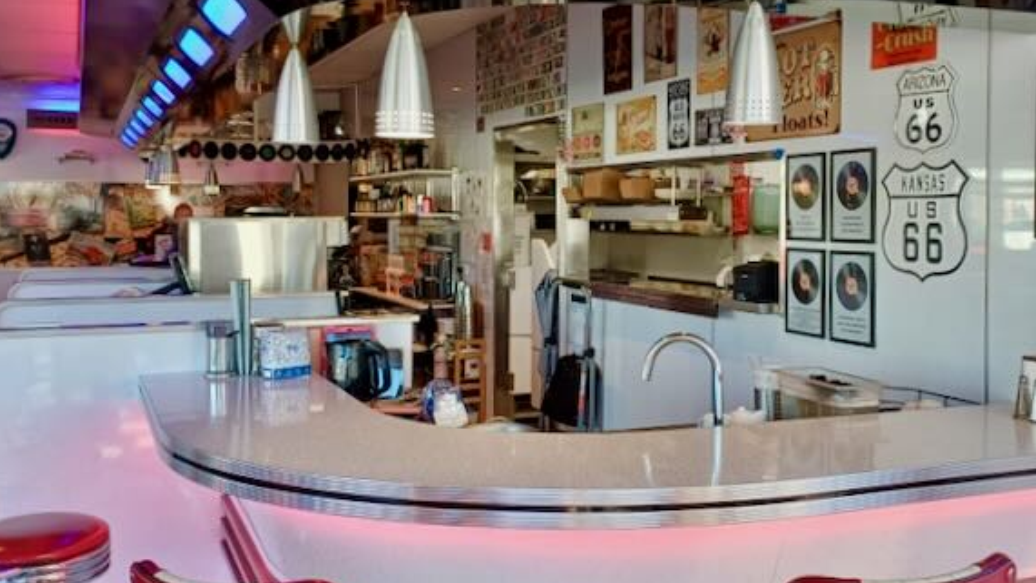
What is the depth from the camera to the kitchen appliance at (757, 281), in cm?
477.7
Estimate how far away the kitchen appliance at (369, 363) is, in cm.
384.8
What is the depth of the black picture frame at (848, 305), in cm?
410.2
